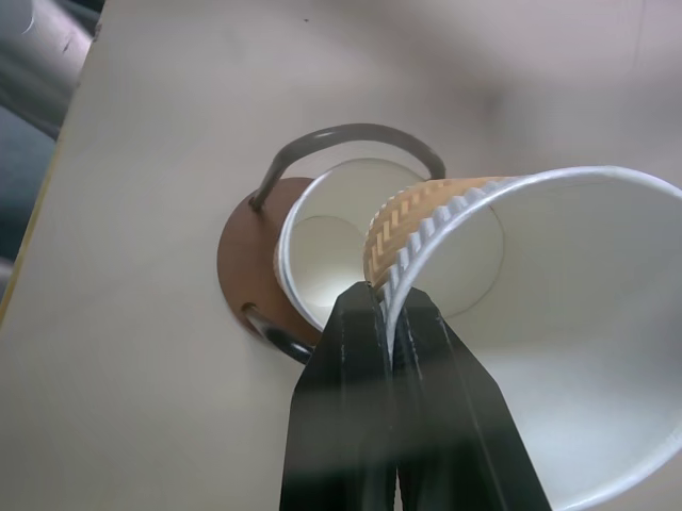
Query: what depth is point (486, 127) at
Answer in millimeters. Answer in JSON.
Result: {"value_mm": 327}
Query: quick check: point (638, 50) or point (354, 18) closer to cam? Answer in JSON.
Result: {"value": "point (354, 18)"}
Query: Would you say point (370, 48) lies more than 210 mm from where the camera is? Answer in JSON.
Result: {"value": true}
Query: How far back from the lens is point (393, 297) (millimeters)? Answer in JSON.
Result: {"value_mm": 75}
Query: Can you tell me which is farther away, point (609, 174) or point (573, 434)? Answer in JSON.
Result: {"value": "point (573, 434)"}
